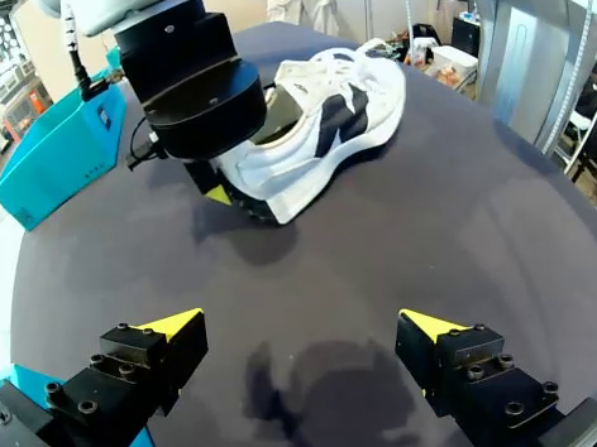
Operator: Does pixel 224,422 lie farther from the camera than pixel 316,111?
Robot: No
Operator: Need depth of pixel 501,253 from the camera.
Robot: 22.4 centimetres
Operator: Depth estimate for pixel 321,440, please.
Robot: 16.1 centimetres
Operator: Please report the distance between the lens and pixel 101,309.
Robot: 25.2 centimetres
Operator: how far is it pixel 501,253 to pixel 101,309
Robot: 46.4 centimetres
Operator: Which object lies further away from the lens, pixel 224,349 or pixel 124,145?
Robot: Pixel 124,145
